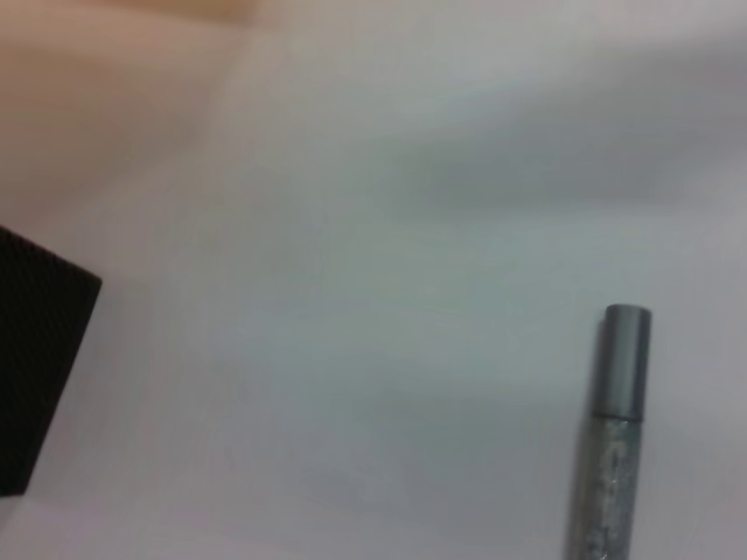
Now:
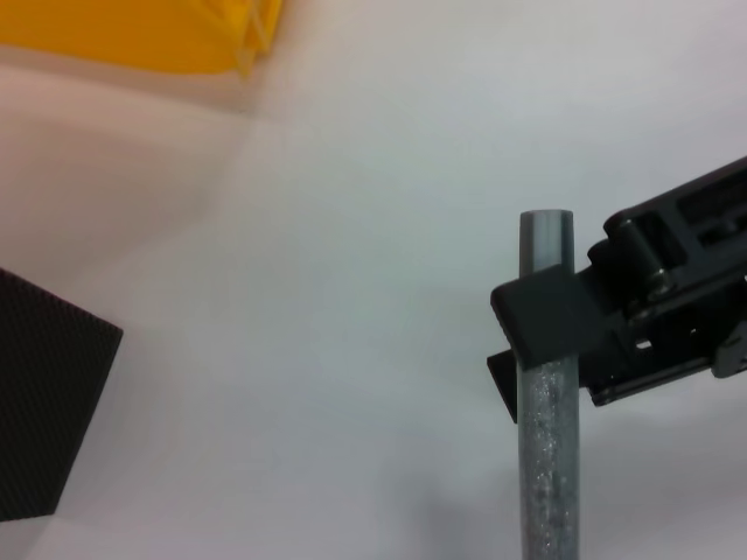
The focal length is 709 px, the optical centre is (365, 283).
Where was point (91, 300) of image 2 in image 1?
[65, 245]
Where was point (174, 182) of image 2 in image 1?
[160, 107]
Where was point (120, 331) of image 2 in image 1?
[99, 281]
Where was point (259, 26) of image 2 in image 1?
out of view
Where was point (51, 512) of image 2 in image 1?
[22, 491]
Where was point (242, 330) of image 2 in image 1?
[241, 277]
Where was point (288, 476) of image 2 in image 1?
[298, 447]
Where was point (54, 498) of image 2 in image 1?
[22, 475]
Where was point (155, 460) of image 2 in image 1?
[141, 429]
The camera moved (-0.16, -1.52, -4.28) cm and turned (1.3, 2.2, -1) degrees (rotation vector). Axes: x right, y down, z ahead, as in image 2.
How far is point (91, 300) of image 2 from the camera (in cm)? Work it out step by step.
Match in image 1: (65, 245)
Lens distortion: small
With the camera's turn undone = (65, 245) rotated by (-1.3, -2.2, 1) degrees = (33, 255)
Parallax in x = 33 - 91 = -58 px
Pixels from centre = 33 - 365 = -332 px
Depth = (focal length · move right - pixels from centre · move ahead) / parallax = (709 · (-0.16) - (-332) · (-4.28)) / (-58) = (-113.44 - 1420.96) / (-58) = -1534.4 / (-58) = 26.5 cm
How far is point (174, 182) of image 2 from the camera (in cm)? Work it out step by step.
Match in image 1: (160, 107)
Lens distortion: small
With the camera's turn undone = (160, 107) rotated by (-1.3, -2.2, 1) degrees = (134, 118)
Parallax in y = 118 - 182 = -64 px
Pixels from centre = 118 - 283 = -165 px
Depth = (focal length · move down - pixels from centre · move ahead) / parallax = (709 · (-1.52) - (-165) · (-4.28)) / (-64) = (-1077.68 - 706.2) / (-64) = -1783.88 / (-64) = 27.9 cm
